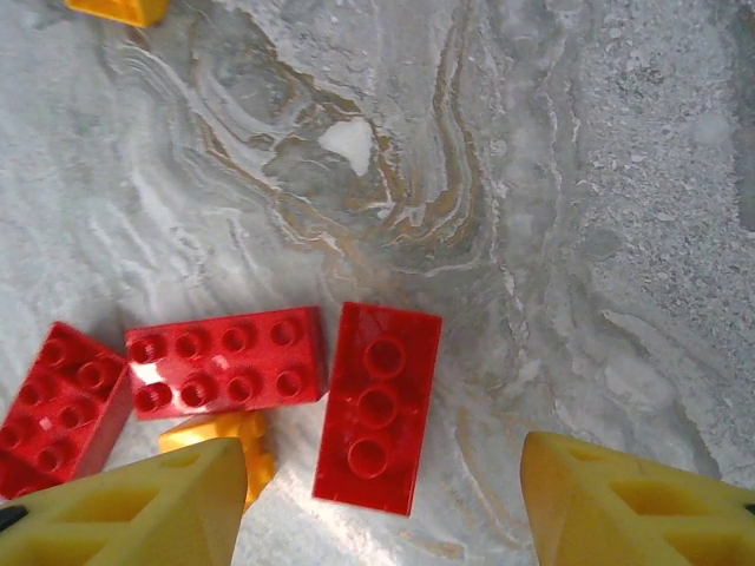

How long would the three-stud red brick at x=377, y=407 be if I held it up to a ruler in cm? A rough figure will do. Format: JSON {"estimate_cm": 6}
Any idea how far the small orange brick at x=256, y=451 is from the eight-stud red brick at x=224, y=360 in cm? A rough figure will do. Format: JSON {"estimate_cm": 3}
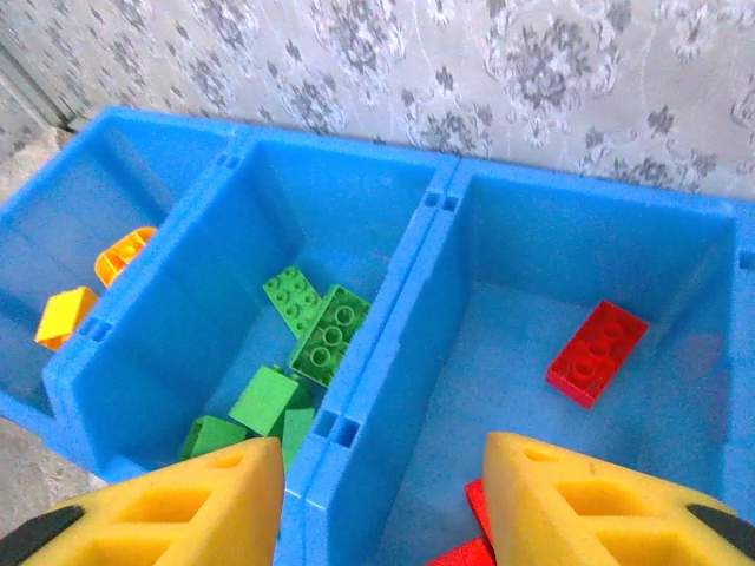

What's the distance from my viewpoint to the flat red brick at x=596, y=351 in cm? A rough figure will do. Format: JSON {"estimate_cm": 28}
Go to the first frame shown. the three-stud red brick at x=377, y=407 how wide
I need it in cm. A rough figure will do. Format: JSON {"estimate_cm": 3}
